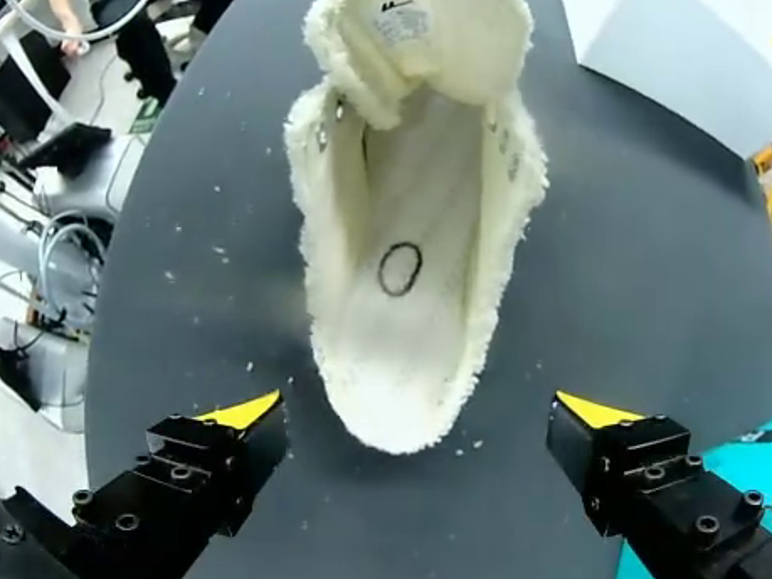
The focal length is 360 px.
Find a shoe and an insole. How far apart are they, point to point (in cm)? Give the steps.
Shoe: at (417, 164), depth: about 21.7 cm
Insole: at (399, 340), depth: about 18.3 cm
Gap in the image plane: about 10.5 cm
Depth gap = 21.7 - 18.3 = 3.4 cm
Straight-line distance = sqrt(gap in the image plane^2 + depth gap^2) = sqrt(10.5^2 + 3.4^2) = 11.0 cm
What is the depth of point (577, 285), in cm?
21.9
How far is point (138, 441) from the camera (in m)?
0.153
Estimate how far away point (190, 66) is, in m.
0.227
